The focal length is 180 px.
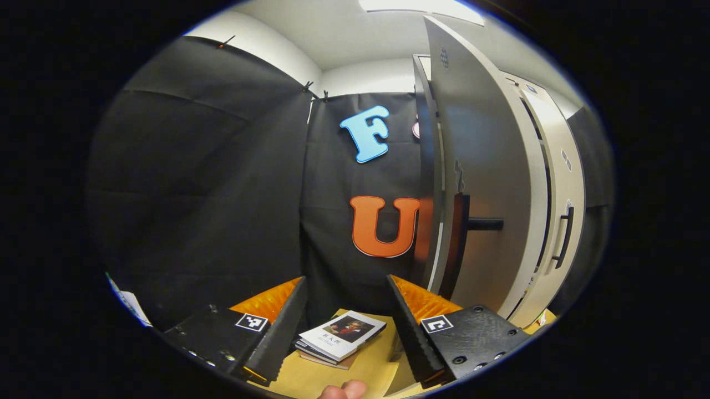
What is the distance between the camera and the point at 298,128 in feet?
2.561

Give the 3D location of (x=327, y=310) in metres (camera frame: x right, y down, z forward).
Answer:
(-0.138, 0.665, 0.764)

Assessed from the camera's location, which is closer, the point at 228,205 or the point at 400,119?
the point at 228,205

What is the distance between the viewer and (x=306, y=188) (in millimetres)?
819

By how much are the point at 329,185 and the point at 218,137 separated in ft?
1.796

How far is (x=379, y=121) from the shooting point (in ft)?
2.791

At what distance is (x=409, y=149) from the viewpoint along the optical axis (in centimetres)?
80.6

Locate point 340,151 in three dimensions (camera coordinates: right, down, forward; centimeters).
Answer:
(-6.5, -27.7, 86.7)

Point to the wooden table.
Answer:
[311,377]

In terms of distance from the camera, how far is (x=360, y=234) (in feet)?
2.545

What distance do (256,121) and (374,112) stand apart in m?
0.610

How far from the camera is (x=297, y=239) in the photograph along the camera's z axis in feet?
2.510

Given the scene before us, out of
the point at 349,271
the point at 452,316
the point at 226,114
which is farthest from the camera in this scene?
the point at 349,271

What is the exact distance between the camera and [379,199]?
791 mm

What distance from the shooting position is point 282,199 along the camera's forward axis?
0.710m

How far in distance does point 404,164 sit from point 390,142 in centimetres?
14.6

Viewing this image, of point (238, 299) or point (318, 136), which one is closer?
point (238, 299)

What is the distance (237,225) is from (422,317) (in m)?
0.643
